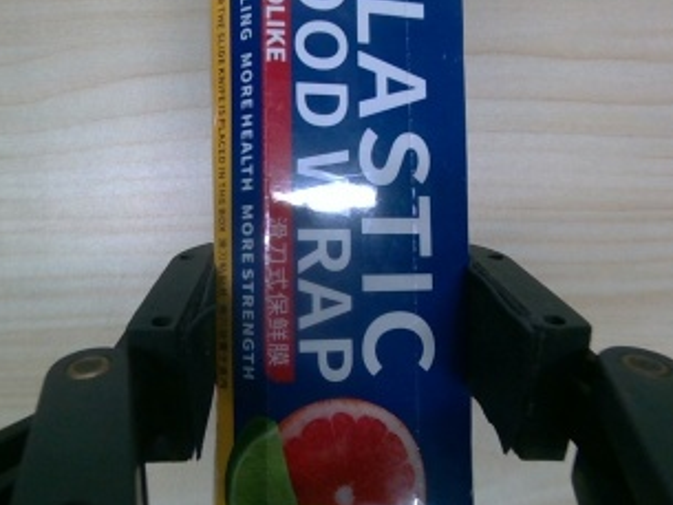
> Would you say the spot at pixel 671,36 or the blue box at 343,259 is farther from the camera?
The spot at pixel 671,36.
> The spot at pixel 433,431 further away than the spot at pixel 129,148?
No.
> depth from camera for the spot at pixel 12,307
In inches, please.
About 5.3 in.
> Can you tell how far the spot at pixel 279,314 is from the camera, in inches?
About 3.1 in.
> Depth reading at the spot at pixel 643,89, in inches?
About 6.5 in.
